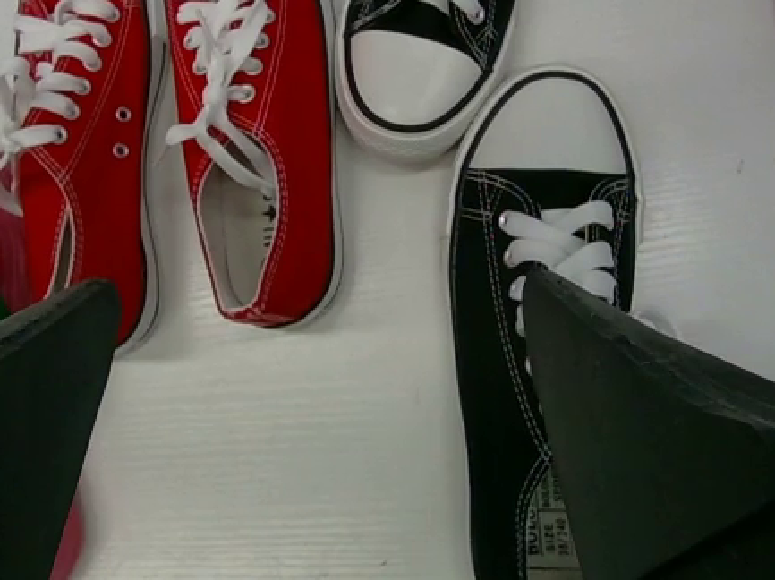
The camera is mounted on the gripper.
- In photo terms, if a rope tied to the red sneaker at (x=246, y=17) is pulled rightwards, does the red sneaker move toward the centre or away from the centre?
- Toward the centre.
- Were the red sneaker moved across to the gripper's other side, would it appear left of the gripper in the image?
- No.
